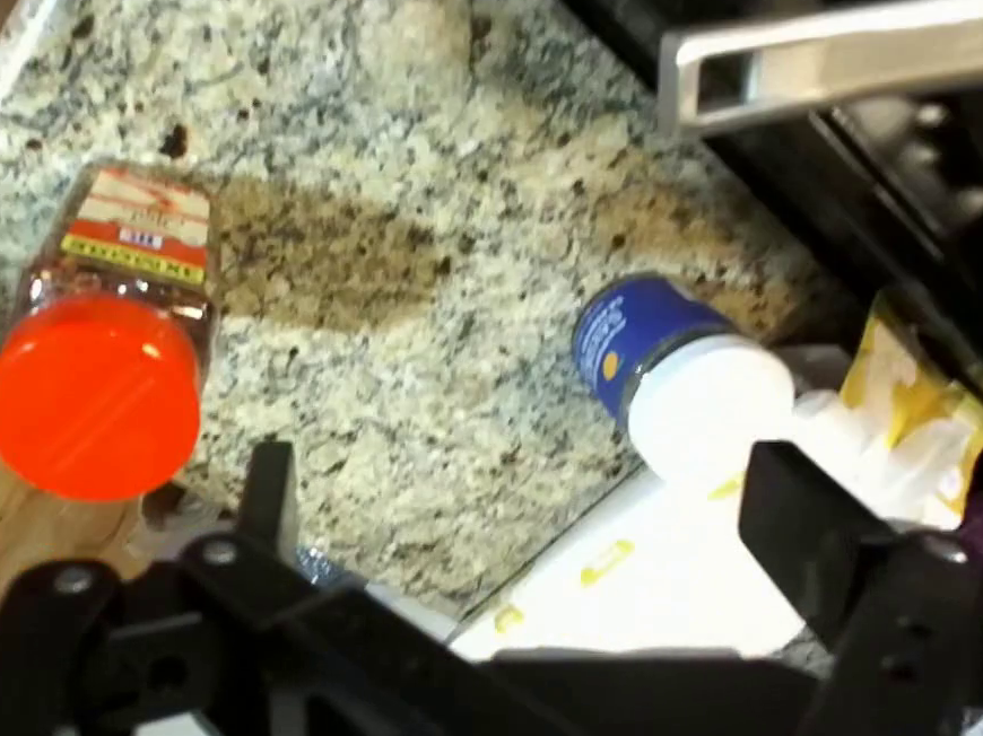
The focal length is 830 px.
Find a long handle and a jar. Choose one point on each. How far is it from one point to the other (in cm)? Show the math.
Long handle: at (979, 35), depth ≈ 18.0 cm
Jar: at (99, 368), depth ≈ 21.2 cm
Gap across the image ≈ 21.3 cm
Depth gap = 21.2 − 18.0 = 3.2 cm
Total distance = √(gap across the image² + depth gap²) = √(21.3² + 3.2²) = 21.5 cm
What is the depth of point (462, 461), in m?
0.422
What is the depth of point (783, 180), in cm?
33.7
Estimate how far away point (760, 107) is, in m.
0.179
